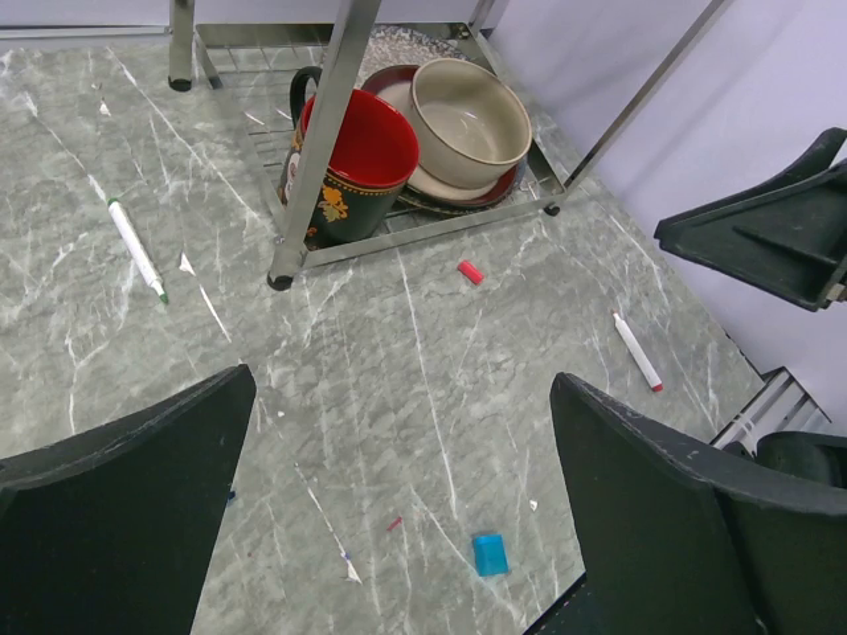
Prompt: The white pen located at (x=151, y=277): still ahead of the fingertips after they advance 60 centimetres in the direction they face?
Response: No

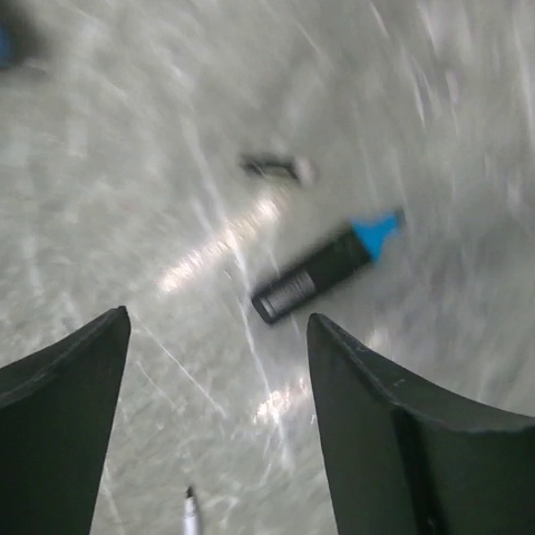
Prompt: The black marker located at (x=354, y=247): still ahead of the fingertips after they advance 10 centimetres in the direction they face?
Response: No

